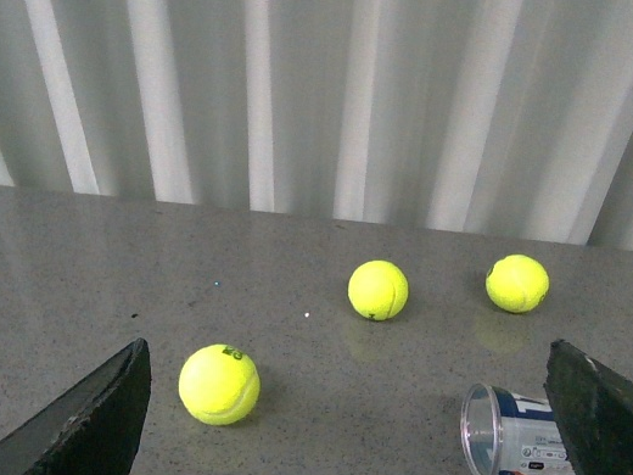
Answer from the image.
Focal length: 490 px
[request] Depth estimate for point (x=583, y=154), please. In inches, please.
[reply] 26.8 in
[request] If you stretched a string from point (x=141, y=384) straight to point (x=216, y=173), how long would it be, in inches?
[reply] 27.6 in
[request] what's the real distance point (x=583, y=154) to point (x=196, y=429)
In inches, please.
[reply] 24.1 in
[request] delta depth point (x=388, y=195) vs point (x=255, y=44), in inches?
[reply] 4.1 in
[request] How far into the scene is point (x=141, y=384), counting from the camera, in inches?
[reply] 3.7 in
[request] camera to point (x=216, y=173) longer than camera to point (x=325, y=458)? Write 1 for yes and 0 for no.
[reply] 1
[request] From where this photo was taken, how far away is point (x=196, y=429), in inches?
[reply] 16.0 in
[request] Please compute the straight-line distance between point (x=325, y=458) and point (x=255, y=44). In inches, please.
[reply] 20.1 in
